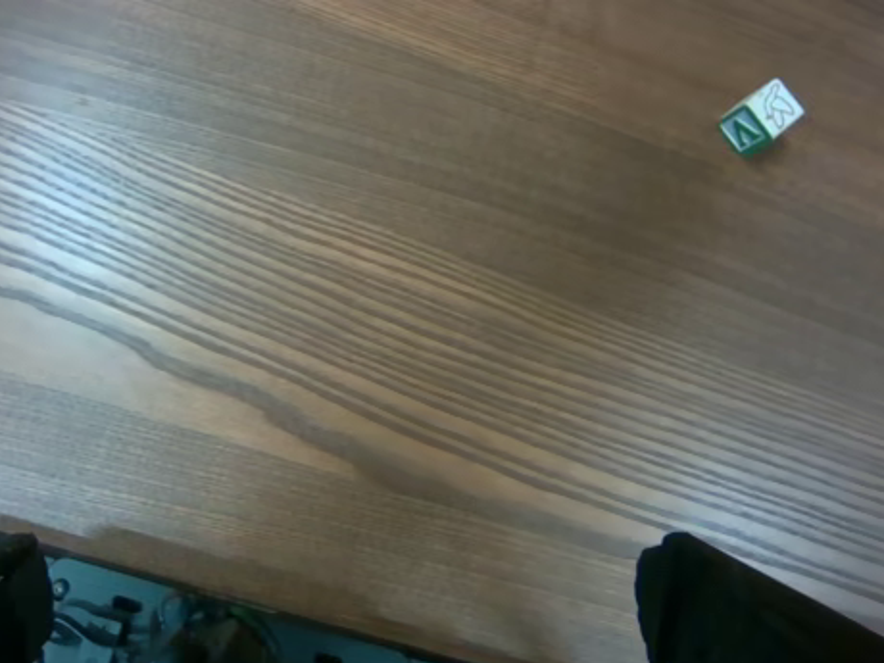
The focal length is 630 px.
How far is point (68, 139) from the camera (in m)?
0.370
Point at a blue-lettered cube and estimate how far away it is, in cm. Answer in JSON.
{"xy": [769, 112], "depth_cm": 39.2}
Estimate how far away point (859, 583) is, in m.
0.397
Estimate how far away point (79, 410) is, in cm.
35.6
